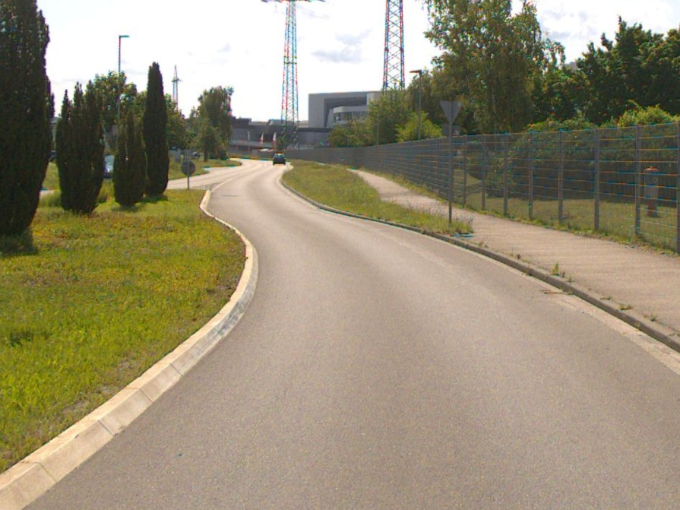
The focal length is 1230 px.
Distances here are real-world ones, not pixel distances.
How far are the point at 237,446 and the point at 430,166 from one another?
40573mm

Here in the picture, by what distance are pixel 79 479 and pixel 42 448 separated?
15.7 inches

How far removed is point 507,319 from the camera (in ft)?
41.6

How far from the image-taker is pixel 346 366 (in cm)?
986

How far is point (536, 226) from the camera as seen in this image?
92.3 ft

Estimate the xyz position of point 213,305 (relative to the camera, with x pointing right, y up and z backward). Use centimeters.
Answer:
(-131, -49, -1298)

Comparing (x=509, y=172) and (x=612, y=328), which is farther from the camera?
(x=509, y=172)

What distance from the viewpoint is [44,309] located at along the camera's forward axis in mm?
11528

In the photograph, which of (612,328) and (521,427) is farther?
(612,328)

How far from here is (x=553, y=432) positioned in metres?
7.27

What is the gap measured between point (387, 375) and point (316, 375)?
1.77ft

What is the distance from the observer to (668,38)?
2545 inches

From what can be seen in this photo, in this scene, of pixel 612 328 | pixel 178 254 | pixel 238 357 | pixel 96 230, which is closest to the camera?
pixel 238 357

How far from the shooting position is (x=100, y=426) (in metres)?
7.03

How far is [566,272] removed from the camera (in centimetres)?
1681

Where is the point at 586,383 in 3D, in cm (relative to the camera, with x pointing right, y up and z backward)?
(181, -90, -898)

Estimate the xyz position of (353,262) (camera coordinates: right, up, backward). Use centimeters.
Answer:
(23, -11, -1959)

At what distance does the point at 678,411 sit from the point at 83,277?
29.3ft

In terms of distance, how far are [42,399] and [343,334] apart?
4.24 meters

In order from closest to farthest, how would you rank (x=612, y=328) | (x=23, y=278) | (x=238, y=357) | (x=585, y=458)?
(x=585, y=458)
(x=238, y=357)
(x=612, y=328)
(x=23, y=278)

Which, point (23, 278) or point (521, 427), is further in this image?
point (23, 278)

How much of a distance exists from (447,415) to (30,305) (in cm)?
594

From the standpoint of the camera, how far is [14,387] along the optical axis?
8099 millimetres
